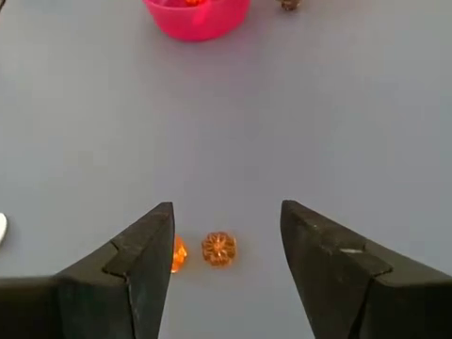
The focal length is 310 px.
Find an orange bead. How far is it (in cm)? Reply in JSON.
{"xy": [218, 245], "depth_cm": 20.2}
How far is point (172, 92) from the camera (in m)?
0.277
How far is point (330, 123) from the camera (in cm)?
23.5
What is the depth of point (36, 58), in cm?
33.4
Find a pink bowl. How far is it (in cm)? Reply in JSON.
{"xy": [200, 23], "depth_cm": 28.3}
